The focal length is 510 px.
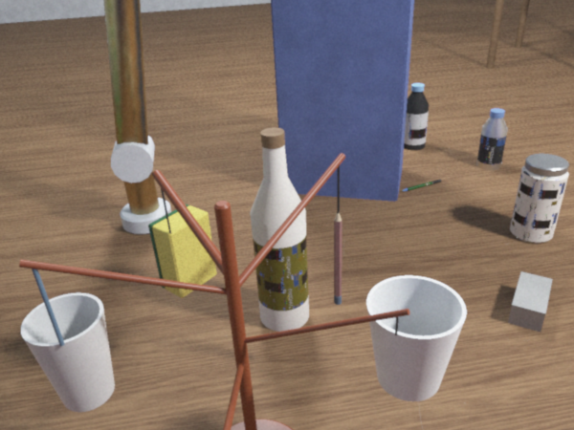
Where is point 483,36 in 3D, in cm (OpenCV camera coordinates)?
(93.7, -85.1, 244.1)

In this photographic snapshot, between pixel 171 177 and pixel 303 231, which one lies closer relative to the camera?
pixel 303 231

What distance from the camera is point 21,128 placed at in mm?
1622

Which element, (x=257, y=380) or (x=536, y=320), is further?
(x=536, y=320)

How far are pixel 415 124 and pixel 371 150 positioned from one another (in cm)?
29.6

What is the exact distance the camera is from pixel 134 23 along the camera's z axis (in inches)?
33.64

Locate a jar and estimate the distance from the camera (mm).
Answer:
(539,197), 880 mm

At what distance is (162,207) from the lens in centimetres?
104.2

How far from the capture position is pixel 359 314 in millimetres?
785

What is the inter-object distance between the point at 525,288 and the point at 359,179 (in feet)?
1.38

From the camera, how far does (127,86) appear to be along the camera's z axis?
0.90m

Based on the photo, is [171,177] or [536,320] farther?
[171,177]

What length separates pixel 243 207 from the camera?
3.602ft

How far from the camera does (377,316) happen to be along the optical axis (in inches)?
15.68

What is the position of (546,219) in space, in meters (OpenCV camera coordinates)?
(0.456, 0.008, 0.897)

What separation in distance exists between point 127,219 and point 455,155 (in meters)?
0.80

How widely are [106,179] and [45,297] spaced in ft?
3.02

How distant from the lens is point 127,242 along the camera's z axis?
100.0 cm

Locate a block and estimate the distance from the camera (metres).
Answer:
(530, 301), 0.741 metres

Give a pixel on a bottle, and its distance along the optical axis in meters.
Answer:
(289, 251), 0.692 meters
